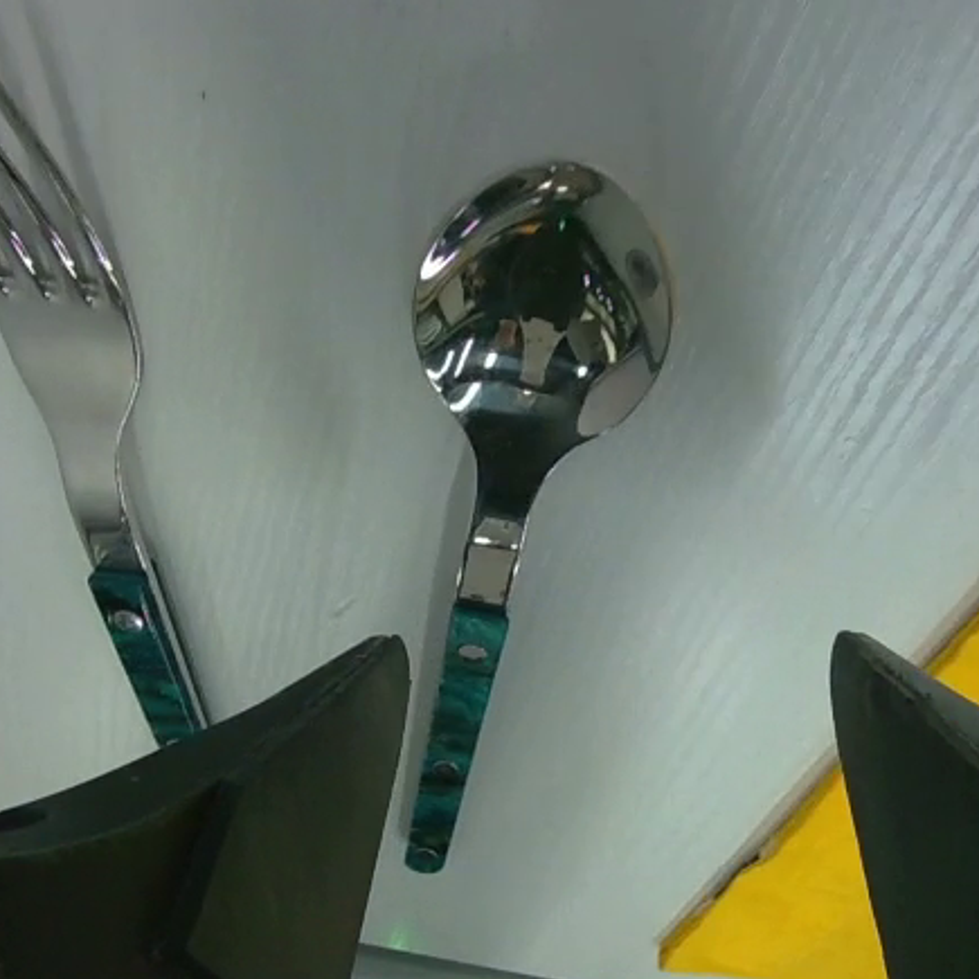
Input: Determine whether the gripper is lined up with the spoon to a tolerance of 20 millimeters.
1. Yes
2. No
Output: 2
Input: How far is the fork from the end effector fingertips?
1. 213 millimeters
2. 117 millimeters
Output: 2
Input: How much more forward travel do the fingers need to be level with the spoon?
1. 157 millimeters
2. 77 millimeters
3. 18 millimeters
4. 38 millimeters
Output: 4
